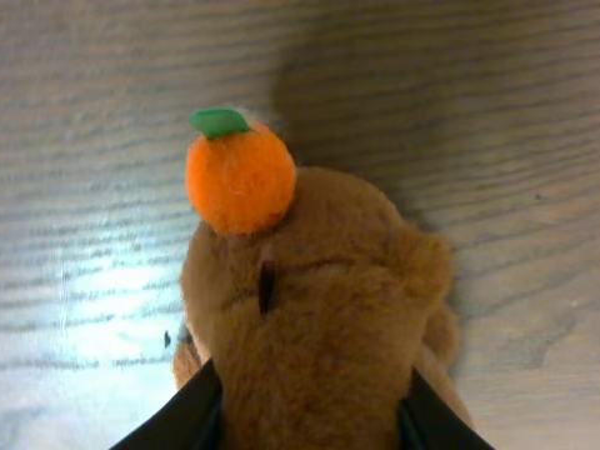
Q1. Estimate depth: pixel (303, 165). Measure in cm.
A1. 12.1 centimeters.

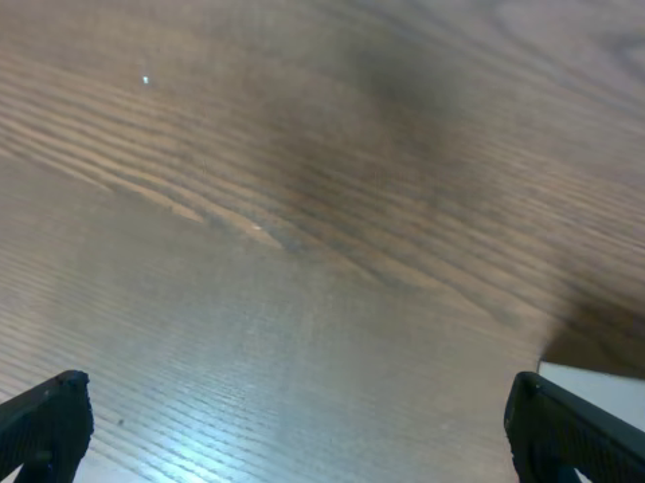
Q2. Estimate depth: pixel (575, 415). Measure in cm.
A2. 7.5 centimeters.

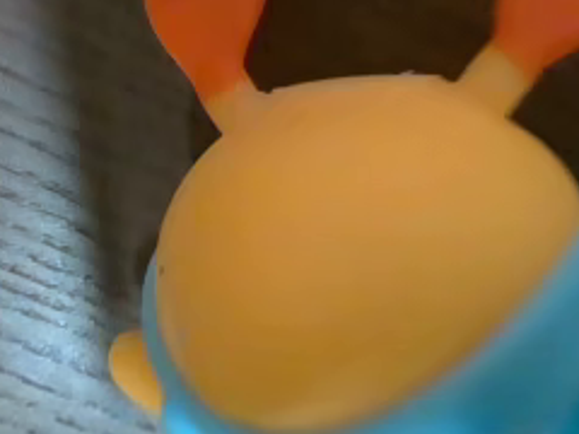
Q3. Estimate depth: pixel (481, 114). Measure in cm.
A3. 7.8 centimeters.

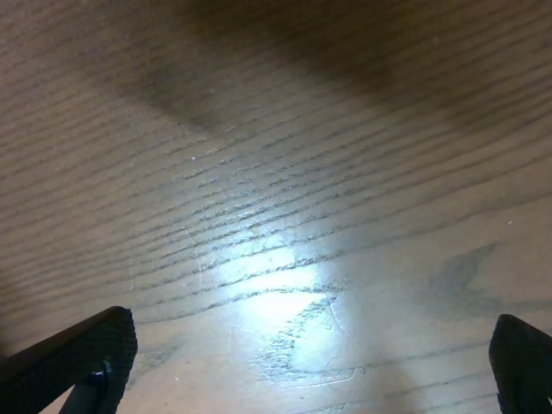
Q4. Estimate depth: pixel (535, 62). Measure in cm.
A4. 13.5 centimeters.

